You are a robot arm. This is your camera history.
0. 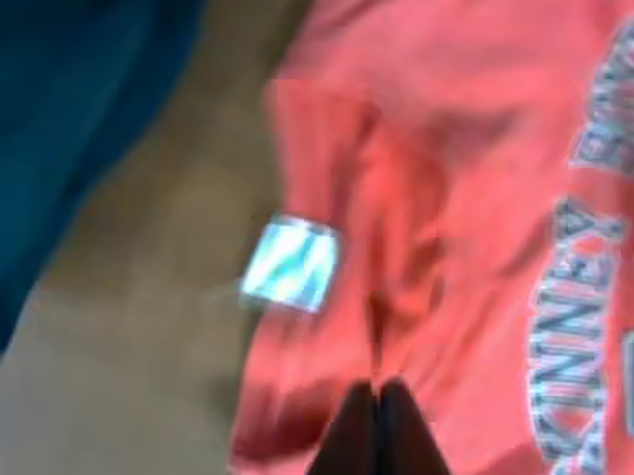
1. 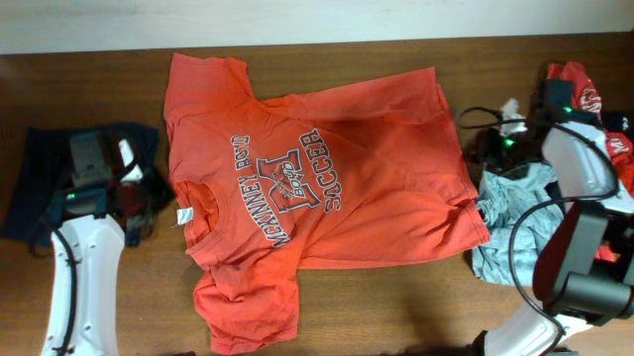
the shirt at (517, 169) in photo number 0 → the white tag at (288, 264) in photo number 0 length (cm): 12
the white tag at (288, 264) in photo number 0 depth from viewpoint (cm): 23
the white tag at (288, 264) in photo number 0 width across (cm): 4
